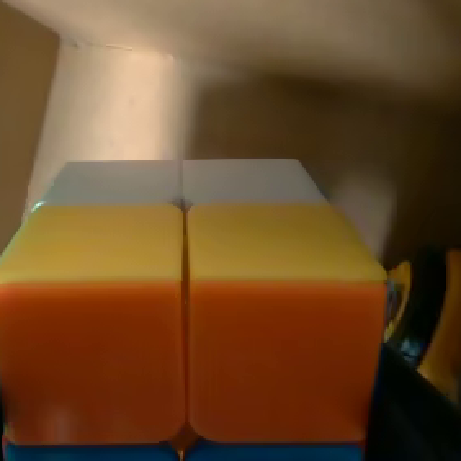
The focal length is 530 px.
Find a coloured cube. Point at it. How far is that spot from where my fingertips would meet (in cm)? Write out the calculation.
Where the fingertips would meet: at (178, 359), depth ≈ 9.5 cm
Coloured cube: at (288, 290), depth ≈ 6.3 cm
Ahead = object depth - fingertip depth = 6.3 - 9.5 = -3.2 cm
Right of the fingertips ≈ 1.3 cm
Down from the fingertips ≈ -2.0 cm
Total distance = √(ahead² + right² + down²) = √((-3.2)² + 1.3² + (-2.0)²) = 4.0 cm
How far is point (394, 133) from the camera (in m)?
0.146
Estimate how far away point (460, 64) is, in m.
0.095
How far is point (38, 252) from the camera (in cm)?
7.0
